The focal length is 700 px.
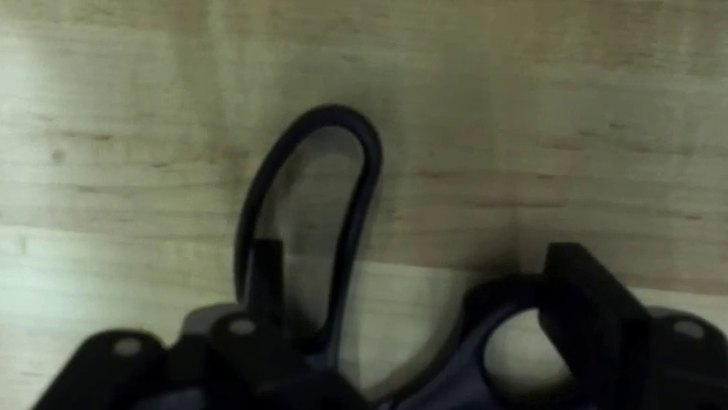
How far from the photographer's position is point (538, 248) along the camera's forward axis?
0.187 m

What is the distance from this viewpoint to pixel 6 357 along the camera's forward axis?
0.609ft

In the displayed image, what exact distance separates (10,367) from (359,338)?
0.097 meters

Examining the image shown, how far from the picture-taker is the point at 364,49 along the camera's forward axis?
0.178m

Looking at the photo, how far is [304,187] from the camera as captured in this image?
0.182 metres

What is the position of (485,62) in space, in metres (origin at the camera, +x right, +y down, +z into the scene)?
(0.030, -0.036, 0.180)

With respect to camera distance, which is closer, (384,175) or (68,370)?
(68,370)

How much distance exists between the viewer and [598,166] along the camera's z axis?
185 mm

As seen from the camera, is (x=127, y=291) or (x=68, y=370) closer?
(x=68, y=370)

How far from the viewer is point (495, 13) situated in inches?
7.01

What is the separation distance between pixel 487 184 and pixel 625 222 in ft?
0.119

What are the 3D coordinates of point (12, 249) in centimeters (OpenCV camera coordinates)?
(-9.5, 1.2, 18.1)

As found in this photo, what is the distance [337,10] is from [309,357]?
0.090 m

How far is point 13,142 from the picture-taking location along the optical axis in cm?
17.7

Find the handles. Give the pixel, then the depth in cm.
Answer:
(444,407), 18.7 cm

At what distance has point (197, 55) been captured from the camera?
17.6 centimetres

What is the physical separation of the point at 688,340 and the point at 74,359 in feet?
0.333
